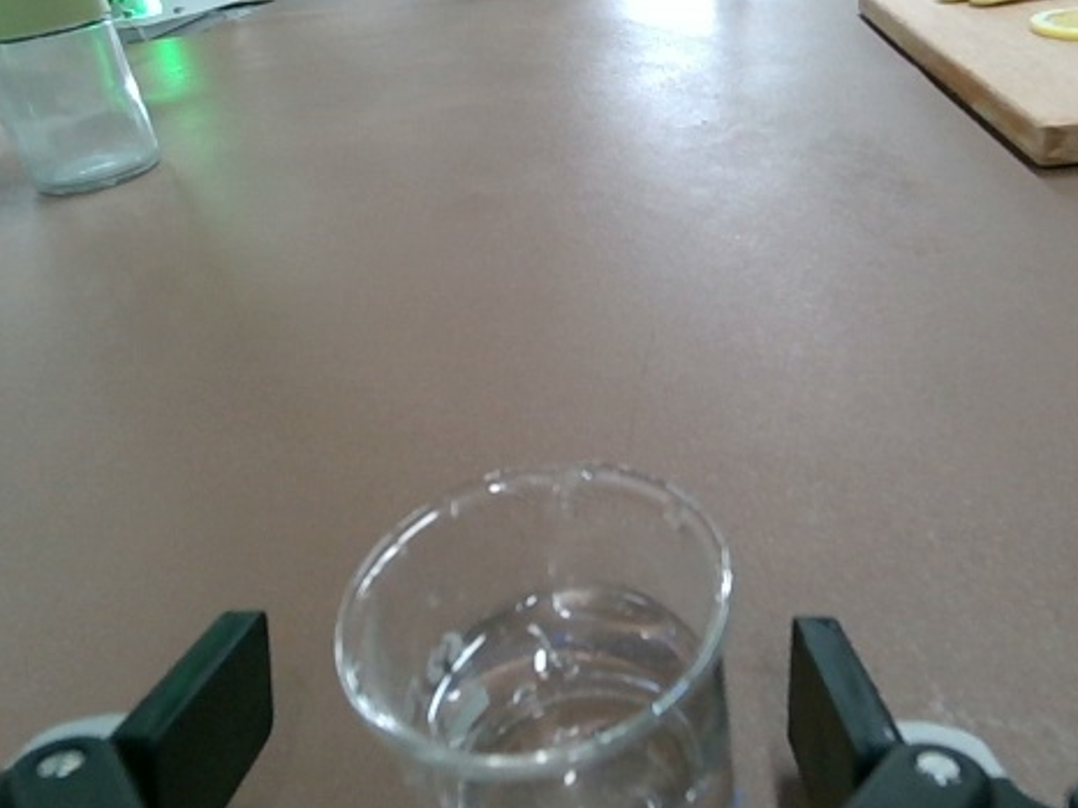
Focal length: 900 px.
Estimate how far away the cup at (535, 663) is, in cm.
15.9
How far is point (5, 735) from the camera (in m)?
0.170
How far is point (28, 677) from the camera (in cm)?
18.2
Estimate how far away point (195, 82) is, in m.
0.711
